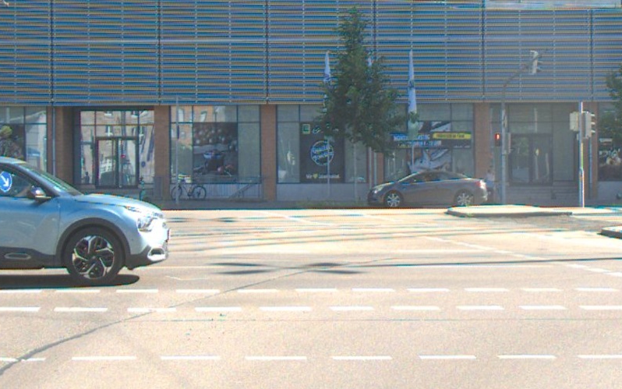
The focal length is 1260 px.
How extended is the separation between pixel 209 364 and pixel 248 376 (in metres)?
0.63

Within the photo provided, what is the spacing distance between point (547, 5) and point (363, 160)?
11.8 meters

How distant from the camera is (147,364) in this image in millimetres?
9769

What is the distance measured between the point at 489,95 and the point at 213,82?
13.8 meters

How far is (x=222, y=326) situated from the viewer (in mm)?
11806

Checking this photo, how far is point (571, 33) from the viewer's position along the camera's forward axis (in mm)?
62152

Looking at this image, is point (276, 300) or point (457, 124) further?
point (457, 124)

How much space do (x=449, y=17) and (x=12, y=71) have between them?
2194cm

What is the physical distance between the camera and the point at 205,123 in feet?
208

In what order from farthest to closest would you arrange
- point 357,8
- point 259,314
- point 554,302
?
point 357,8, point 554,302, point 259,314

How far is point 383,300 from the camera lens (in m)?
13.9

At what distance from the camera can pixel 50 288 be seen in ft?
49.6

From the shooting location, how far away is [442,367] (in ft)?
31.9

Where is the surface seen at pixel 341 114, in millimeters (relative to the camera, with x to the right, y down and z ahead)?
(1299, -3224, 53666)

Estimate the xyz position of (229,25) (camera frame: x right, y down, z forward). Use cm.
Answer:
(-404, -804, 6261)

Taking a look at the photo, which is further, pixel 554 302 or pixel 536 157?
pixel 536 157

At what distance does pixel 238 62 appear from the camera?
206ft

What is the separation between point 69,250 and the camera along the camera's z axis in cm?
1521

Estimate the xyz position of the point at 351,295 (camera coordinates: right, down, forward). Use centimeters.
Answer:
(48, 110, 1447)

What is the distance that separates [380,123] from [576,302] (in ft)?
134

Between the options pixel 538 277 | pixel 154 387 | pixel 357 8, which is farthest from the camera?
pixel 357 8

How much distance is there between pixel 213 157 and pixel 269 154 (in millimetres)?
2792

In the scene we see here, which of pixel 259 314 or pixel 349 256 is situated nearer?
pixel 259 314
